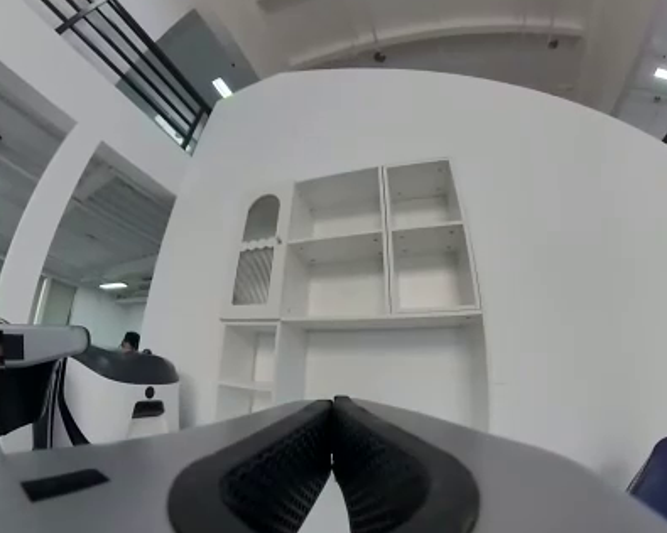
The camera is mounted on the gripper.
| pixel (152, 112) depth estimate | 1.9 m |
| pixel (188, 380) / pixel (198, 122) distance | 2.5 m |
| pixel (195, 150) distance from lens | 2.1 m |
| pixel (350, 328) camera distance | 1.0 m |
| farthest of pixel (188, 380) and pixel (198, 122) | Pixel (198, 122) |
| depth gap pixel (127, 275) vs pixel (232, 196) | 2.7 m |
